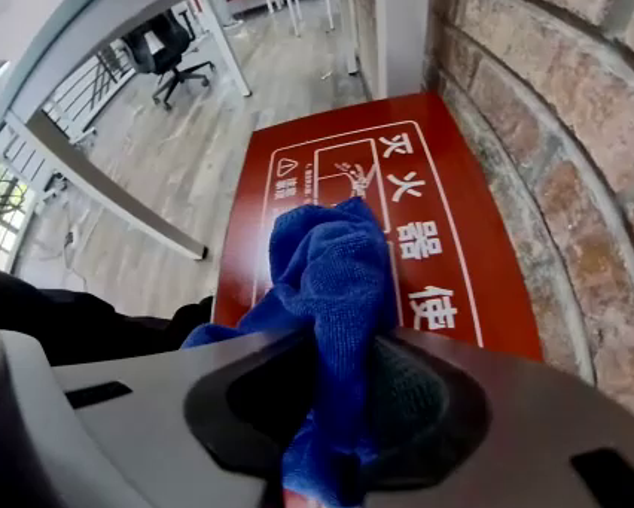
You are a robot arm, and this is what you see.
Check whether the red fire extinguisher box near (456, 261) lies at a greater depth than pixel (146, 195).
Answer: no
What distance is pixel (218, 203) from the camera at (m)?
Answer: 0.940 meters
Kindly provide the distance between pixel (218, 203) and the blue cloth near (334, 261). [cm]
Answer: 97.1 centimeters
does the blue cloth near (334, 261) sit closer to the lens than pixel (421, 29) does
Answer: yes
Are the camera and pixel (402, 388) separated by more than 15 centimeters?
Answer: no
